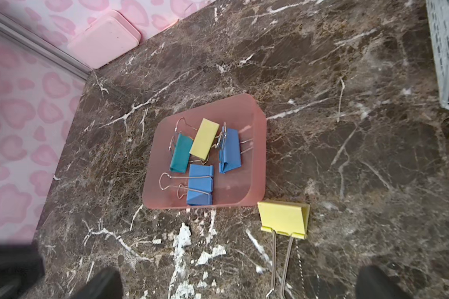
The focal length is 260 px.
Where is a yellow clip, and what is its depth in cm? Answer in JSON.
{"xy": [208, 127], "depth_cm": 36.4}
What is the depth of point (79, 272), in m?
0.457
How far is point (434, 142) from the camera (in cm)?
23.5
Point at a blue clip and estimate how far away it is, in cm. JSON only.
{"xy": [200, 172], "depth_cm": 35.3}
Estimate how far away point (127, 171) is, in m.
0.486
